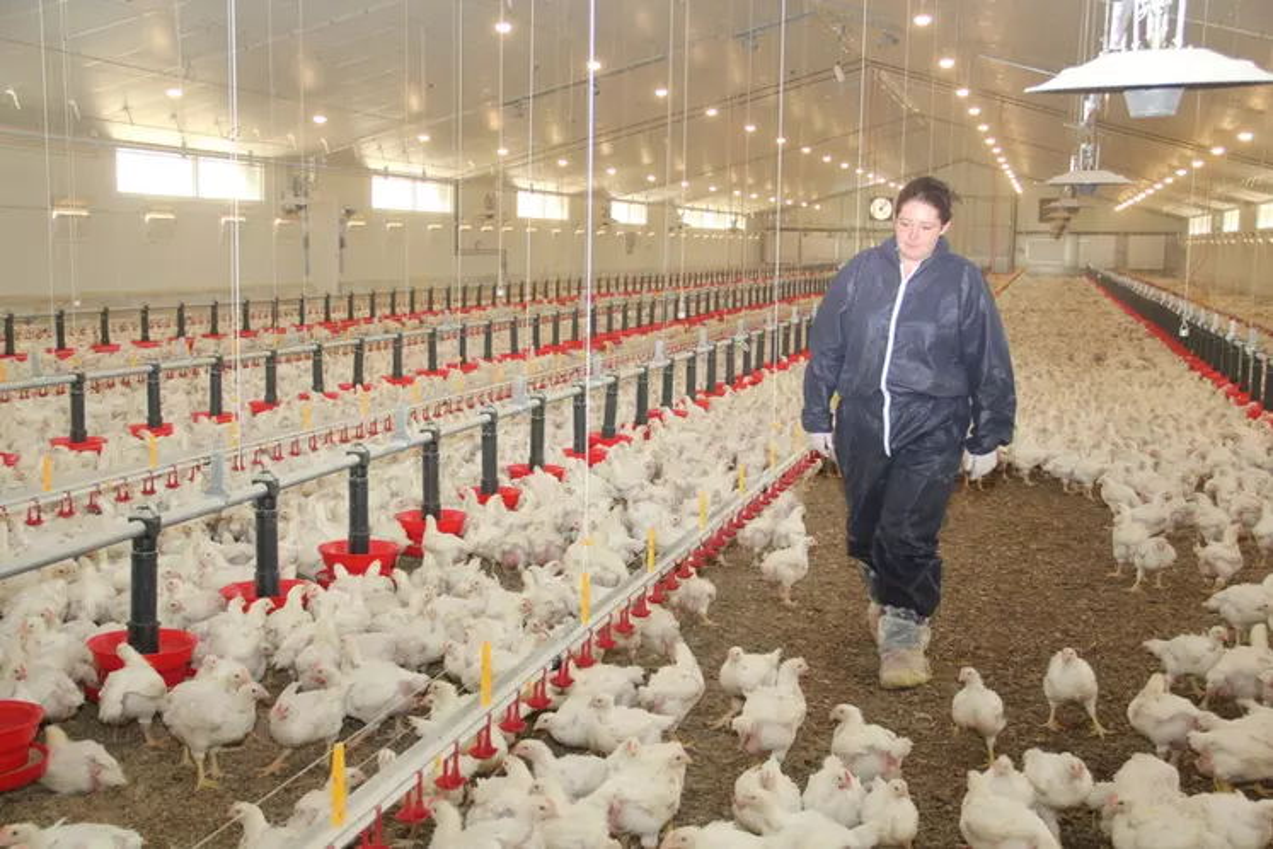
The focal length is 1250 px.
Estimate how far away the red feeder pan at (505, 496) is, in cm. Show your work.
Opposite edges: (471, 489), (521, 494)
Real size ~ 32.4 cm
Size in pixels = sqrt((521 - 471)**2 + (494 - 489)**2) = 50 px
Distance = focal length * real size / size in pixels = 1250 * 32.4 / 50 = 810.0 cm
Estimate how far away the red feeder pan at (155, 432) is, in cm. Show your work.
Opposite edges: (129, 431), (173, 430)
Real size ~ 36.0 cm
Size in pixels = sqrt((173 - 129)**2 + (431 - 430)**2) = 44 px
Distance = focal length * real size / size in pixels = 1250 * 36.0 / 44 = 1022.7 cm
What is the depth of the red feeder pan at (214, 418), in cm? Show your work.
Opposite edges: (191, 417), (233, 418)
Real size ~ 36.7 cm
Size in pixels = sqrt((233 - 191)**2 + (418 - 417)**2) = 42 px
Distance = focal length * real size / size in pixels = 1250 * 36.7 / 42 = 1092.3 cm
